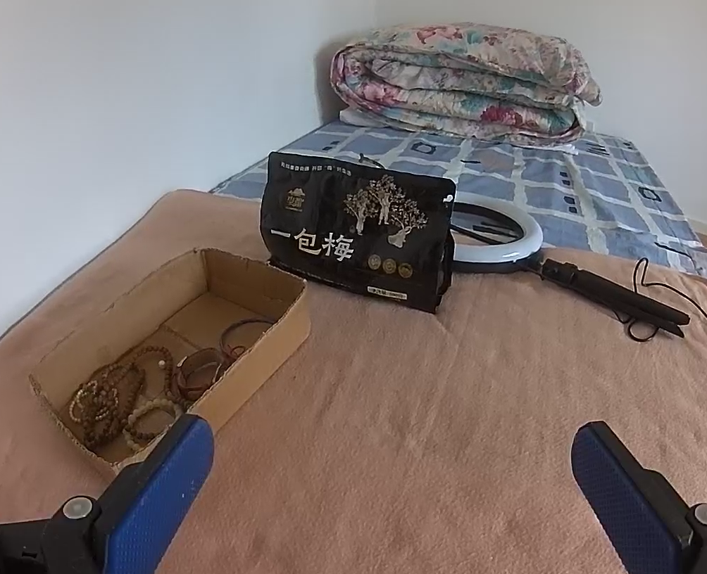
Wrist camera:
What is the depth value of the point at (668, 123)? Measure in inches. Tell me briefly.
It's about 48.4 inches away.
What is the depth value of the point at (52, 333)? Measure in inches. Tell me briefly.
It's about 17.9 inches away.
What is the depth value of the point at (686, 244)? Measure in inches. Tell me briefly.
It's about 25.8 inches away.
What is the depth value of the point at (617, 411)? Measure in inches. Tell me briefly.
It's about 13.8 inches away.
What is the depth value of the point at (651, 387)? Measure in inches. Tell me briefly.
It's about 14.6 inches away.
